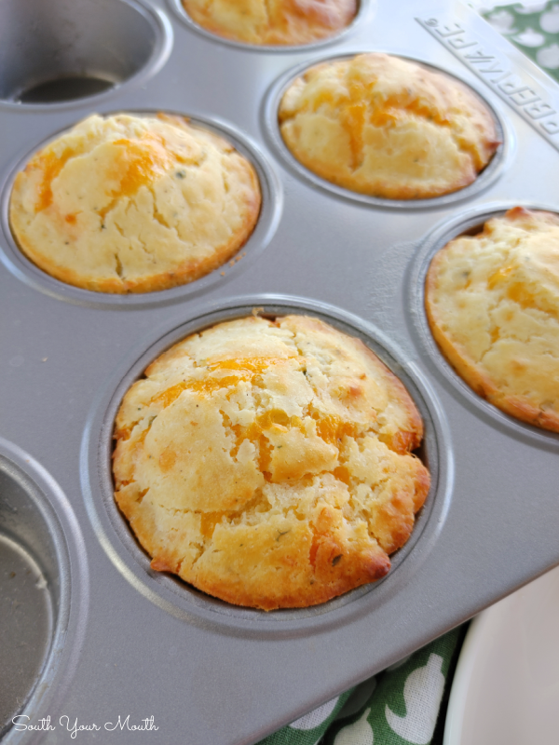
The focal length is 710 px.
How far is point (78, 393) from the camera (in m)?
0.165
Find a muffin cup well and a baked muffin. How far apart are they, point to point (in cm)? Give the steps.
Muffin cup well: at (199, 600), depth ≈ 14.4 cm
Baked muffin: at (270, 461), depth ≈ 15.1 cm
Gap across the image ≈ 3.1 cm
Depth gap = 15.1 - 14.4 = 0.7 cm
Total distance = √(gap across the image² + depth gap²) = √(3.1² + 0.7²) = 3.2 cm
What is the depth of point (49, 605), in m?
0.164
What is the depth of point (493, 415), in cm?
16.8
